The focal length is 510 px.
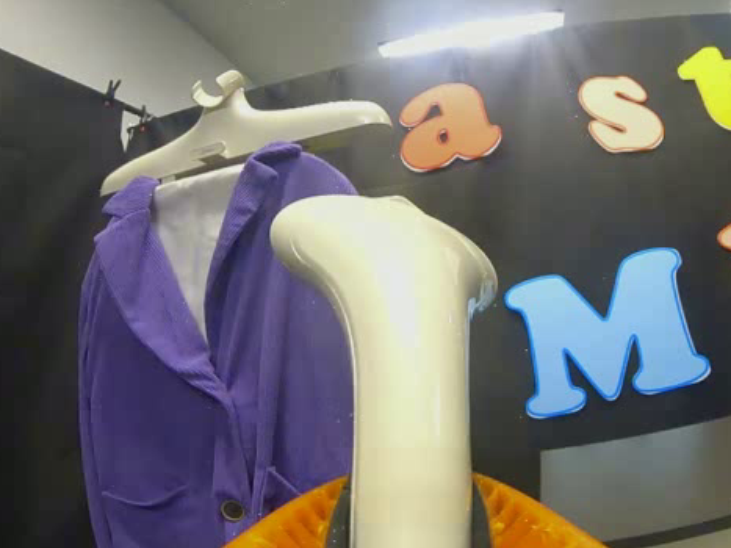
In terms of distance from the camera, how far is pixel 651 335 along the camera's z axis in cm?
83.5

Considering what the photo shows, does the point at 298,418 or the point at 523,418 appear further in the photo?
the point at 523,418

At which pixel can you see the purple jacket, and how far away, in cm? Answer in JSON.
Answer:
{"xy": [194, 407], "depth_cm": 44.7}

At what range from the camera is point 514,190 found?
1.025 metres

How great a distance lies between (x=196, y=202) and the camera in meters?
0.537

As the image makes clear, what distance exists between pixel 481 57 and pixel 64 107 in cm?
115.3

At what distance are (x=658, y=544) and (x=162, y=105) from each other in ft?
8.912

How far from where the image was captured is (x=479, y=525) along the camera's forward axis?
0.102m

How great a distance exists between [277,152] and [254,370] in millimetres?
244

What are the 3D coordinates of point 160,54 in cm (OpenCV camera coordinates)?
(-114.8, -135.5, 241.2)

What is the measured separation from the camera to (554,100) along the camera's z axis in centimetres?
105.9

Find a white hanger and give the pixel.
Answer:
(240, 130)

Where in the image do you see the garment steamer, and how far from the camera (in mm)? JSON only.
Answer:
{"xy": [403, 407], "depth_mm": 124}

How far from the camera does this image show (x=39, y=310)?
960mm

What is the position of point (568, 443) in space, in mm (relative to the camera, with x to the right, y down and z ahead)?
(362, 358, 833)

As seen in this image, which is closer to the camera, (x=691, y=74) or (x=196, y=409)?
(x=196, y=409)

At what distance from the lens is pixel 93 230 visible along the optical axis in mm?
1189

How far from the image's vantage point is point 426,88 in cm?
117.8

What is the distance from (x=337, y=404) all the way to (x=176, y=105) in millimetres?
2571

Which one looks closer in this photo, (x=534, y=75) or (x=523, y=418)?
(x=523, y=418)
